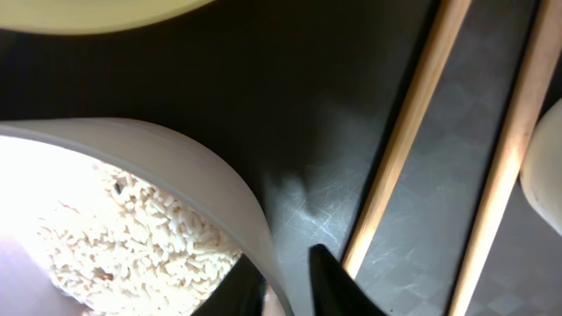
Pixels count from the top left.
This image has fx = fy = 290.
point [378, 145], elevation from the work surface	0.0 centimeters
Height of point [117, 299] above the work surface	1.6 centimeters
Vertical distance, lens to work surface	9.3 centimeters
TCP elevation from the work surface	1.9 centimeters
